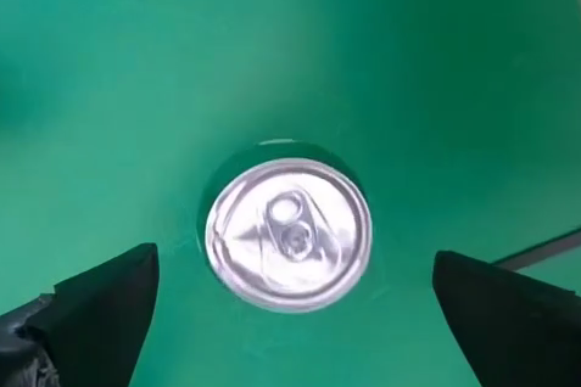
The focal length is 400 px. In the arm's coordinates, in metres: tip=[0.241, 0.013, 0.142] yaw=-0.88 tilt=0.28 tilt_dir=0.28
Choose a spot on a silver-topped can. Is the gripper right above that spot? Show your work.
Silver-topped can: pixel (284, 213)
Spot straight below the gripper: (281, 250)
Gap right in the picture ≈ 0.001 m
Gap up in the picture ≈ 0.012 m
Picture right, in the arm's axes = (cos(yaw), sin(yaw)) = (cos(-0.88), sin(-0.88)) = (0.637, -0.771)
Picture up, in the arm's axes = (-sin(yaw), cos(yaw)) = (0.771, 0.637)
Move = gap right × picture right + gap up × picture up = 0.001 × (0.637, -0.771) + 0.012 × (0.771, 0.637) = (0.010, 0.007) m
Target = tip + move = (0.241, 0.013) + (0.010, 0.007) = (0.251, 0.020) m
Distance to move = √(0.010² + 0.007²) = 0.012 m
Lined up (within 0.02 m)? 0.012 < 0.02, so yes
